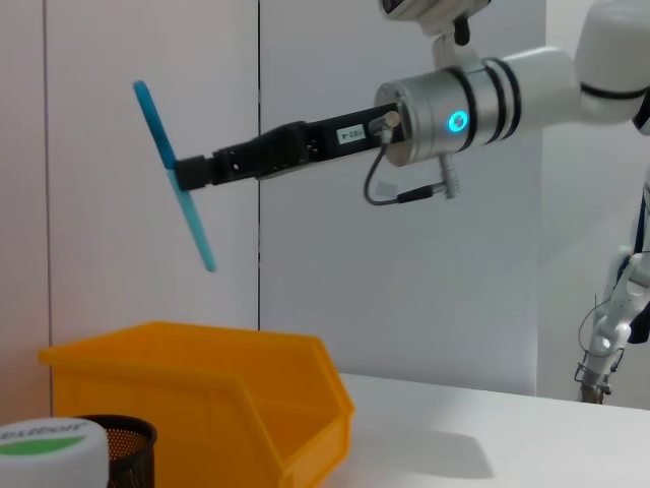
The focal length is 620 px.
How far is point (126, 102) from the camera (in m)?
0.653
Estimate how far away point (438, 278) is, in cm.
85.0
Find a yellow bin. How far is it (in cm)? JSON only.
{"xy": [192, 390], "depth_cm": 43.5}
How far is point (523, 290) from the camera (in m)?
0.814
